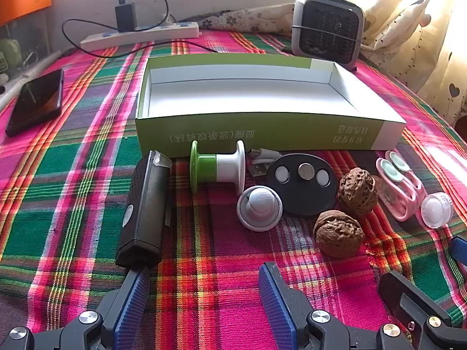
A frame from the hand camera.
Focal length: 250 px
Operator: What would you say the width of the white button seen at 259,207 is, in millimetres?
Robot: 26
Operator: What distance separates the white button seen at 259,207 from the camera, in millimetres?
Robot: 121
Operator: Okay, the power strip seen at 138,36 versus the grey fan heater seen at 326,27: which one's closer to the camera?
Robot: grey fan heater
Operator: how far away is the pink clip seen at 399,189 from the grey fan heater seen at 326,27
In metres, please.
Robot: 0.314
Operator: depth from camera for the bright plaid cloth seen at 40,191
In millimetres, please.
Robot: 164
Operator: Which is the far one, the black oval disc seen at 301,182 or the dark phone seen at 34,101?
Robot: dark phone
